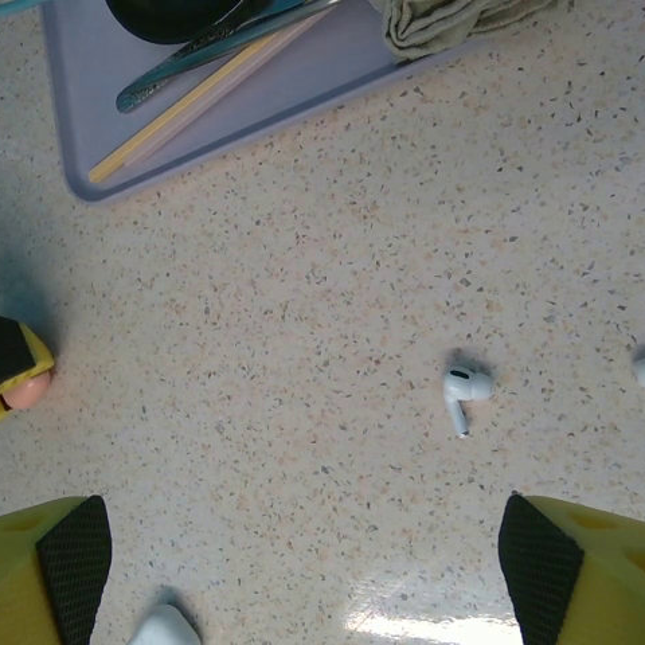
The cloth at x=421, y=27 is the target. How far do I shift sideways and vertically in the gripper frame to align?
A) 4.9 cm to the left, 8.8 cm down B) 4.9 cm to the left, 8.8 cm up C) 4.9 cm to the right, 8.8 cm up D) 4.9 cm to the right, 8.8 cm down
C
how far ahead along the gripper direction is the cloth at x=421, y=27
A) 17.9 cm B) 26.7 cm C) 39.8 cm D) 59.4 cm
A
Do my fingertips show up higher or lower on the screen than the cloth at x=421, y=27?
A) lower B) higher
A
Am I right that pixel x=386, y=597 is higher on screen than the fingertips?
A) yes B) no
B
